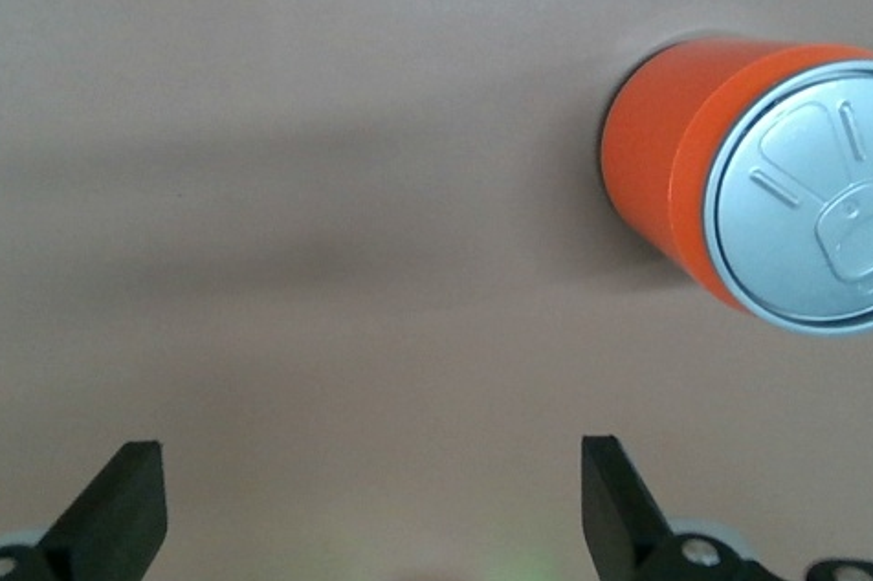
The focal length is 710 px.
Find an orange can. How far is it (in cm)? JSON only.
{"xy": [806, 176], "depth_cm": 40.5}
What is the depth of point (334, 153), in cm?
60.5
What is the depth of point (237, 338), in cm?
64.2
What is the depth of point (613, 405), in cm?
66.2
